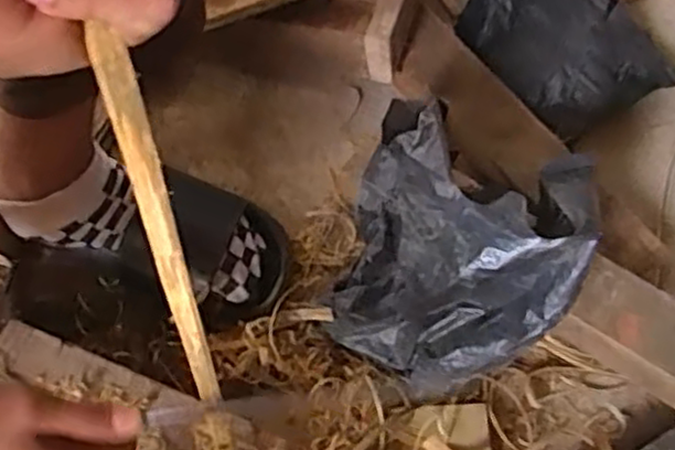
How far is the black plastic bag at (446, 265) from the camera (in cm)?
58.2
